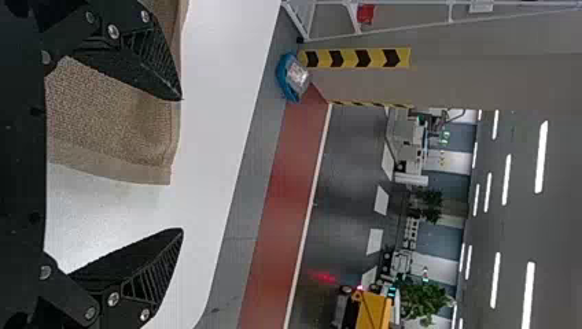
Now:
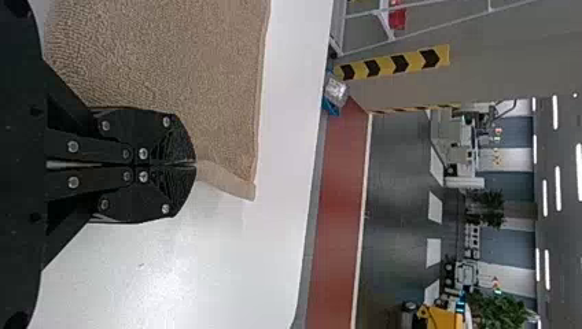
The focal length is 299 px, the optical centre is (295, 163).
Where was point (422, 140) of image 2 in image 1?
[377, 135]
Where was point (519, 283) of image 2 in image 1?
[444, 272]
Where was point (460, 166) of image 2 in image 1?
[409, 163]
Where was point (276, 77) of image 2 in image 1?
[206, 63]
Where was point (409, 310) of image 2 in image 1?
[345, 293]
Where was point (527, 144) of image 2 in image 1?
[469, 150]
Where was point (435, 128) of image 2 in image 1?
[391, 125]
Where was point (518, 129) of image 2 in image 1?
[463, 135]
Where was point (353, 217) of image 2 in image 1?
[301, 203]
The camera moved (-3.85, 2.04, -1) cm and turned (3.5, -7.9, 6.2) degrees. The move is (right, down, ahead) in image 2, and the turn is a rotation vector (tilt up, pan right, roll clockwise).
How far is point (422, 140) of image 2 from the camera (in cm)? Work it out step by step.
In image 1: (377, 135)
Lens distortion: small
Without the rotation = (377, 135) rotated by (-3.5, 7.9, -6.2) degrees = (420, 141)
Disparity in x = 420 − 422 = -2 px, too small to triangulate
Estimated depth ≈ 538.5 cm
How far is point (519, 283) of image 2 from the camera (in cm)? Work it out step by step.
In image 1: (444, 272)
Lens distortion: small
Without the rotation = (444, 272) rotated by (-3.5, 7.9, -6.2) degrees = (518, 283)
Disparity in x = 518 − 519 = -1 px, too small to triangulate
Estimated depth ≈ 1192.6 cm
